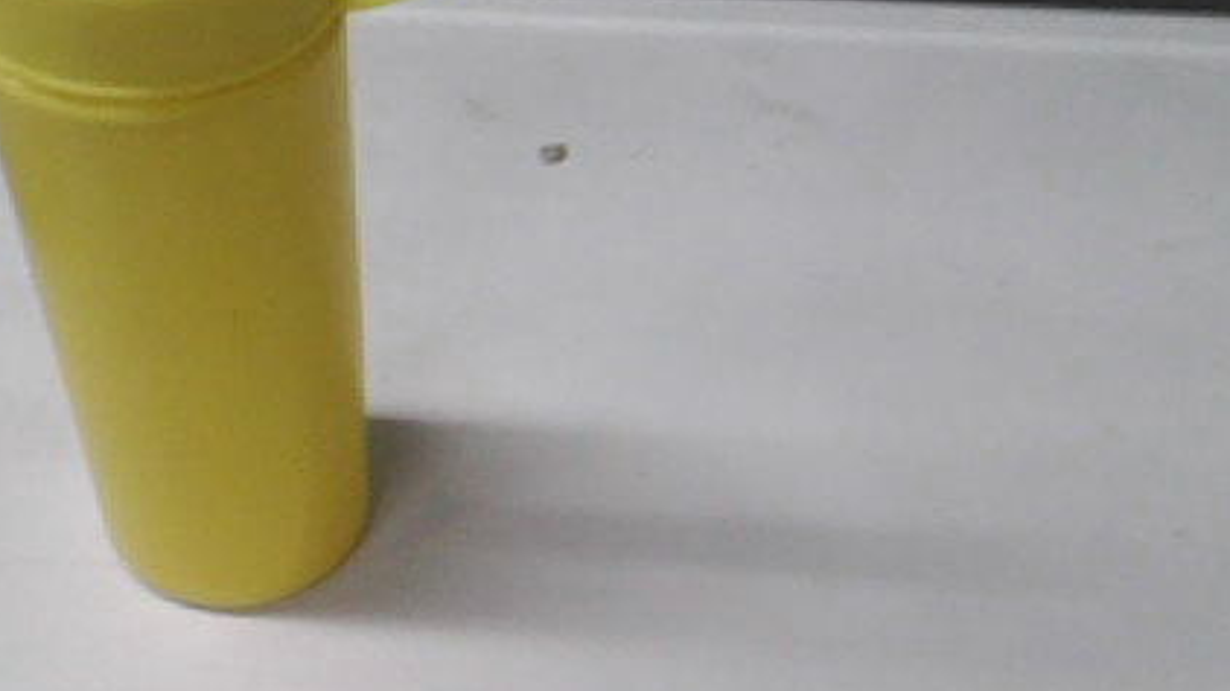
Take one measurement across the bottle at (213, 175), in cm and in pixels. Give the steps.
Real span ≈ 5.7 cm
Edges: (22, 224), (347, 142)
Span in pixels = sqrt((347 - 22)^2 + (224 - 142)^2) = 335 px
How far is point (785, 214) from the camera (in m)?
0.42
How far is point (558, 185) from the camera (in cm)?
43.2
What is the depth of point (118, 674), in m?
0.33
